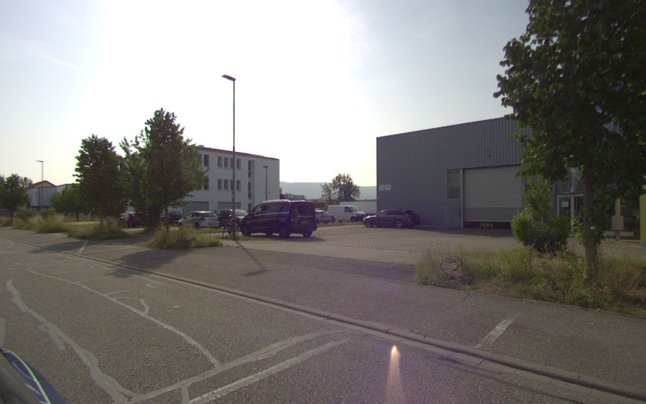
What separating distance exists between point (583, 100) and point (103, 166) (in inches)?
920

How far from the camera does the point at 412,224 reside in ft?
90.4

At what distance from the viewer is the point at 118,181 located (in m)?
22.2

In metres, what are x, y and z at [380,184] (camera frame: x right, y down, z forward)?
(5.18, -1.57, 32.33)

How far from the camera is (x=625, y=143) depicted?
5642 millimetres

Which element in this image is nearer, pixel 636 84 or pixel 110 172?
pixel 636 84

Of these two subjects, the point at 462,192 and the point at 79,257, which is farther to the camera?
the point at 462,192

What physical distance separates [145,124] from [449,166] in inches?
854

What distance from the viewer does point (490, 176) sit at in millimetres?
26451

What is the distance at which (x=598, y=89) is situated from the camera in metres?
5.51

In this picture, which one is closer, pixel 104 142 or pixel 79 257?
pixel 79 257

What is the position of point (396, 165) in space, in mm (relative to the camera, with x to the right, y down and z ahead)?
(6367, -3091, 31363)

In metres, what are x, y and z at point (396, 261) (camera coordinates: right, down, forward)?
(2.01, 1.58, 9.84)

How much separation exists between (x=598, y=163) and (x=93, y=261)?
13844mm

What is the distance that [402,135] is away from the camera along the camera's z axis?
31.0 m

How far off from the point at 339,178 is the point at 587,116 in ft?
226

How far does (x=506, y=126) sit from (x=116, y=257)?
2498 centimetres

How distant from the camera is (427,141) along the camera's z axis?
96.4 ft

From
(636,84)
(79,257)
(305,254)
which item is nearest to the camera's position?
(636,84)

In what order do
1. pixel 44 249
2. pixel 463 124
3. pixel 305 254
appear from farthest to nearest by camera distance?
pixel 463 124 > pixel 44 249 > pixel 305 254

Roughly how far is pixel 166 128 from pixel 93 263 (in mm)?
6661

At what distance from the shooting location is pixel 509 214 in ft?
83.8

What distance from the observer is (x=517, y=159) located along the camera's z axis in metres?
25.0
